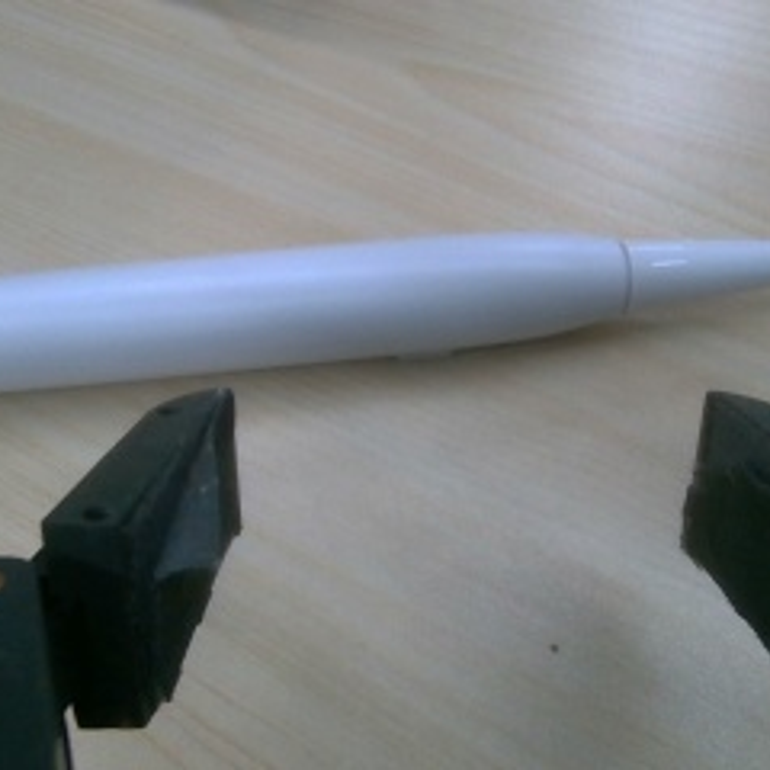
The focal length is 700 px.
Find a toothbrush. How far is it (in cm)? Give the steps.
Pixel: (364, 303)
Edge pixels: (443, 238), (453, 347)
Apparent span = sqrt((453 - 443)^2 + (347 - 238)^2) = 109 px
Actual span: about 2.3 cm
Depth = focal length * actual span / apparent span = 700 * 2.3 / 109 = 14.8 cm
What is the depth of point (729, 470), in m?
0.086
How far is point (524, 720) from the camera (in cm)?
12.3
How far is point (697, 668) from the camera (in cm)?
12.6
